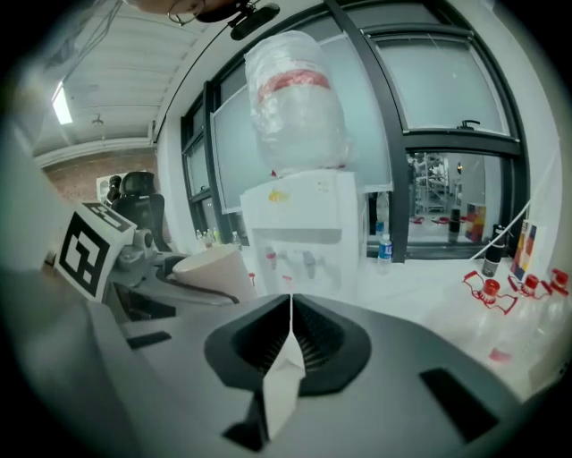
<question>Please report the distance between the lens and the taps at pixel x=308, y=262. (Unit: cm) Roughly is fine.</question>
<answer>about 26 centimeters</answer>
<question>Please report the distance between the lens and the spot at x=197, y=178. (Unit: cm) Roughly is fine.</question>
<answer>about 167 centimeters</answer>
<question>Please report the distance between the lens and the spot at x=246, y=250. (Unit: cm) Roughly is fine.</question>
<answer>about 112 centimeters</answer>
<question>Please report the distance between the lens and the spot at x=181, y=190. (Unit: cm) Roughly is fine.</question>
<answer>about 177 centimeters</answer>
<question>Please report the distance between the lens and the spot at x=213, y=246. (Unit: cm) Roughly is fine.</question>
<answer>about 150 centimeters</answer>
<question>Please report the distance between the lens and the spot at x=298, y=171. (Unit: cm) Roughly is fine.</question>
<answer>about 33 centimeters</answer>
